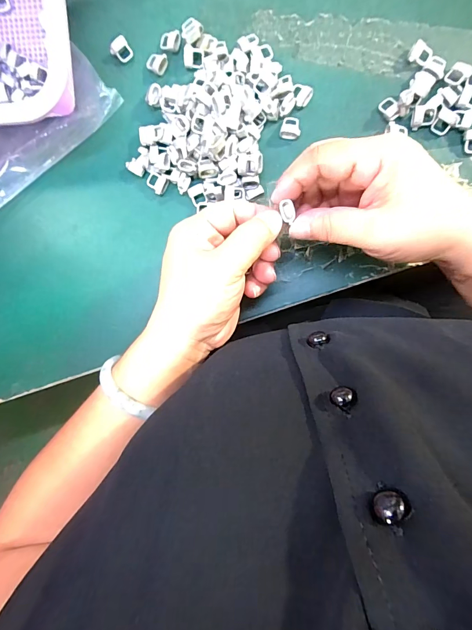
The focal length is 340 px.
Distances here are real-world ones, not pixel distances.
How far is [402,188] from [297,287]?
11.4cm

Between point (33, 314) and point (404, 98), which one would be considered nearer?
point (404, 98)

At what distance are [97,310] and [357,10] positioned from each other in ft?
1.069

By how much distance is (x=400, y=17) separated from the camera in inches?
10.56

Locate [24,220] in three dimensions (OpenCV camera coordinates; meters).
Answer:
(-0.191, -0.085, 0.308)

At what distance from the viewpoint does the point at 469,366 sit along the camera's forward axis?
5.90 inches

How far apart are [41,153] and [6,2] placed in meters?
0.120

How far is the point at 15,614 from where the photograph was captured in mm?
143

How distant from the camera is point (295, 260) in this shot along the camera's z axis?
0.282 metres

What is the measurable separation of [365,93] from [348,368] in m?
0.237

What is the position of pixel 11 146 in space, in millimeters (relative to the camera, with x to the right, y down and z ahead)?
(-202, -152, 308)

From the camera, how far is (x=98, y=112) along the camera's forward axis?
297 millimetres

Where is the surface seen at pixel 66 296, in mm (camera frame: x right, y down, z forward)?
(-152, -17, 307)

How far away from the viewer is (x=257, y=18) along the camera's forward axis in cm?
28.1

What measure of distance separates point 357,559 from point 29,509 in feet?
0.746

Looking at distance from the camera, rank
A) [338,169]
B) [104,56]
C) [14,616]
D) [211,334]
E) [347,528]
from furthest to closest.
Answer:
1. [104,56]
2. [211,334]
3. [338,169]
4. [14,616]
5. [347,528]

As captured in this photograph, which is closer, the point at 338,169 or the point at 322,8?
the point at 338,169

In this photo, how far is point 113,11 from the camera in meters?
0.298

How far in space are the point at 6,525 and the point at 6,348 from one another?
14.8 centimetres

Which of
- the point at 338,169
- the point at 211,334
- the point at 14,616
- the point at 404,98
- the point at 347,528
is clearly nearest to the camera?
the point at 347,528

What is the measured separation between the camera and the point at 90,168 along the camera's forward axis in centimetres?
30.3

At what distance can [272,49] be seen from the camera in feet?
0.915
